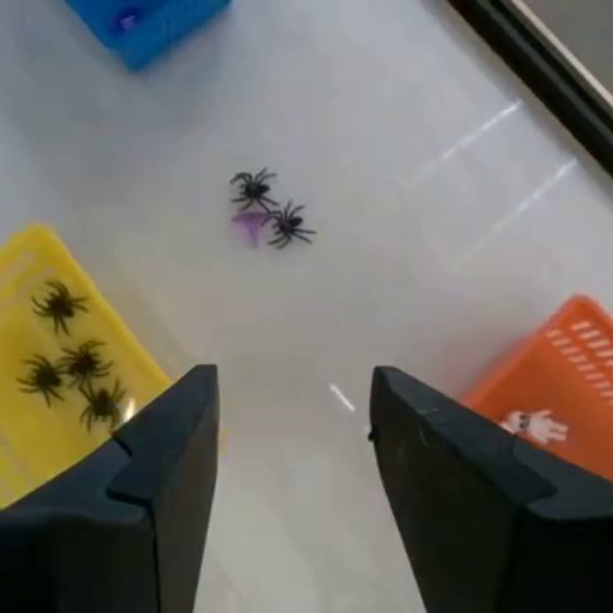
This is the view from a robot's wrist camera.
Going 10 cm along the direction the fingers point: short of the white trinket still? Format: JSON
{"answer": true}
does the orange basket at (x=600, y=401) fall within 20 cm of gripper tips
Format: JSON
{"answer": false}
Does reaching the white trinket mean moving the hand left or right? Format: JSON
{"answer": "right"}
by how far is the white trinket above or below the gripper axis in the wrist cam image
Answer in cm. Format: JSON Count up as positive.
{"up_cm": -13.0}
